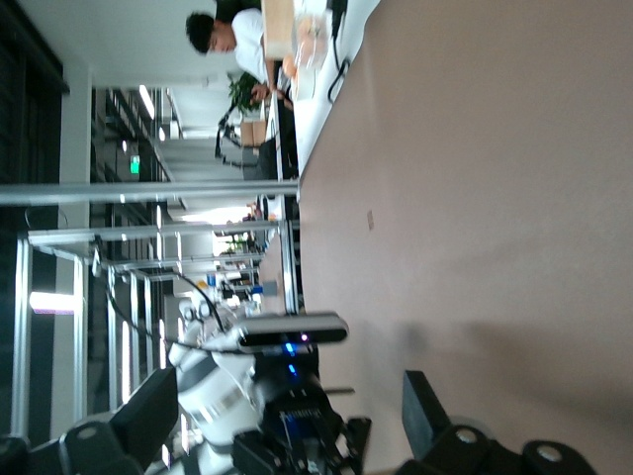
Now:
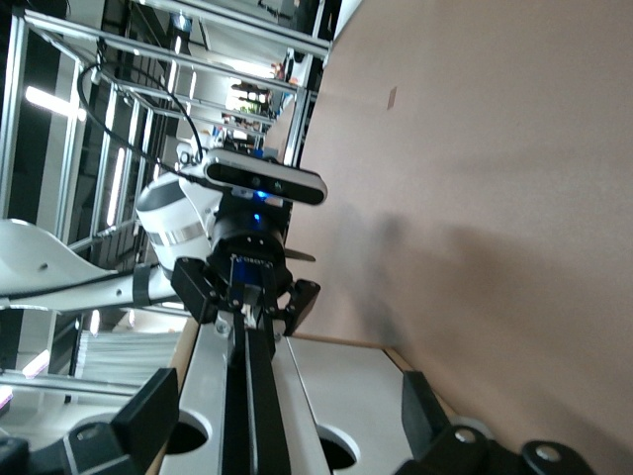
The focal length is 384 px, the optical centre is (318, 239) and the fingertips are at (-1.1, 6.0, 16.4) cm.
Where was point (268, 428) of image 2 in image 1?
out of view
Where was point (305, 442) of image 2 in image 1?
out of view
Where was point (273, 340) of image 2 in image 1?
out of view
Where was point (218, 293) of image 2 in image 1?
[281, 459]
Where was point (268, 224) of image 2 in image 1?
[303, 372]
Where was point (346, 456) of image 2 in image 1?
out of view
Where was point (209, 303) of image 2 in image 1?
[276, 472]
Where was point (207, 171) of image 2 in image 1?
[239, 343]
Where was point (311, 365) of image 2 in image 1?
out of view
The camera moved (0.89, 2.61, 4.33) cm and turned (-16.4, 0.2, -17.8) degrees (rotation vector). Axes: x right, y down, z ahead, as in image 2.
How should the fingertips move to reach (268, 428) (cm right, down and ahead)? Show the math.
Match in image 1: out of view, so can't triangulate
Depth by eye ≈ 15.5 cm
Right of the camera = (x − centre x) × depth / focal length = (268 − 318) × 15.5 / 384 = -2.0 cm
Down from the camera = (y − centre y) × depth / focal length = (428 − 239) × 15.5 / 384 = 7.6 cm
From the fingertips = (right, down, depth) − fingertips = (-2.0, 7.6, 15.5) − (-1.1, 6.0, 16.4) = (-0.9, 1.6, -0.9) cm
If I closed now, would that point be between the fingertips? maybe
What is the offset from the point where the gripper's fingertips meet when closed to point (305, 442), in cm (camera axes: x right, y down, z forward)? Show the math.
Match in image 1: out of view, so can't triangulate
Depth by eye ≈ 19.5 cm
Right of the camera = (x − centre x) × depth / focal length = (305 − 318) × 19.5 / 384 = -0.7 cm
Down from the camera = (y − centre y) × depth / focal length = (442 − 239) × 19.5 / 384 = 10.3 cm
From the fingertips = (right, down, depth) − fingertips = (-0.7, 10.3, 19.5) − (-1.1, 6.0, 16.4) = (0.4, 4.3, 3.1) cm
If I closed now, would that point be between the fingertips? no
